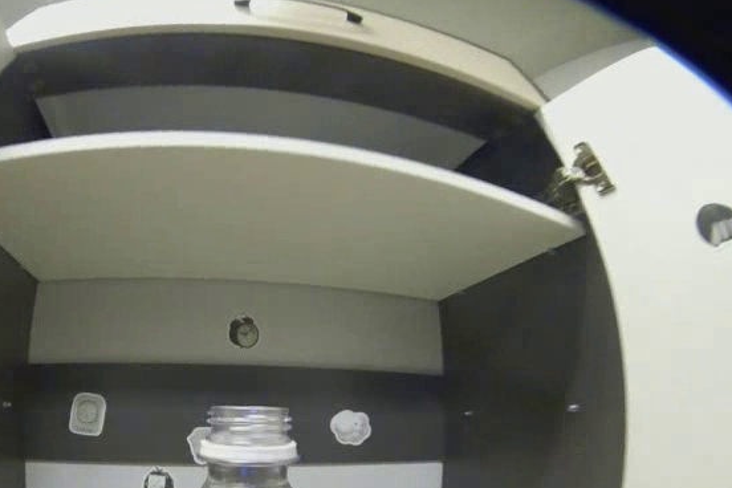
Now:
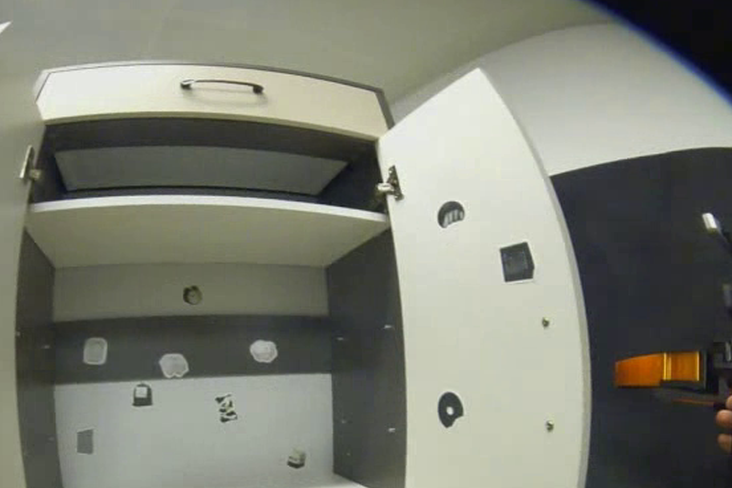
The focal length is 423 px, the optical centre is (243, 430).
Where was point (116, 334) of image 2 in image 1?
[120, 389]
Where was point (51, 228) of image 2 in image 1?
out of view
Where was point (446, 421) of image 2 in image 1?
out of view
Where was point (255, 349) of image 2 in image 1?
[338, 424]
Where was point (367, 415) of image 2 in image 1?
out of view
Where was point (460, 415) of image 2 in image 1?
out of view
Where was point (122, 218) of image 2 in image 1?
[121, 179]
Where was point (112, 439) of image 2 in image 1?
out of view
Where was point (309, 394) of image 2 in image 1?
out of view
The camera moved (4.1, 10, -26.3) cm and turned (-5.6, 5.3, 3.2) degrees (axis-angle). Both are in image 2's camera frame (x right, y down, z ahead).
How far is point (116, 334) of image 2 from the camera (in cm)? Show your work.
Same point in image 1: (120, 389)
Lens distortion: too large to triangulate
Depth by eye ~ 68.1 cm
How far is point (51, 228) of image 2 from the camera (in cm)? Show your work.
Same point in image 1: out of view, so can't triangulate
Depth by eye ~ 46.1 cm
